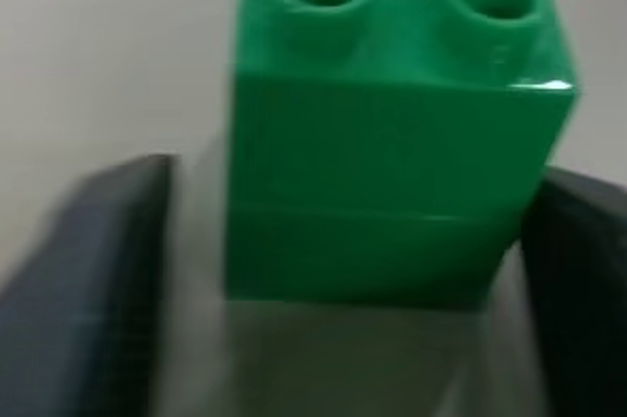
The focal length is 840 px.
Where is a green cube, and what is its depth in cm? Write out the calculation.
Location: (403, 79)
Opposite edges: (233, 77), (576, 98)
Span in the image = √((576 - 233)² + (98 - 77)²) = 344 px
Physical span ≈ 3.2 cm
Distance = focal length × physical span / span in the image = 840 × 3.2 / 344 = 7.8 cm
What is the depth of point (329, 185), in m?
0.088
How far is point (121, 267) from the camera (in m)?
0.076
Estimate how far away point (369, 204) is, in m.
0.090
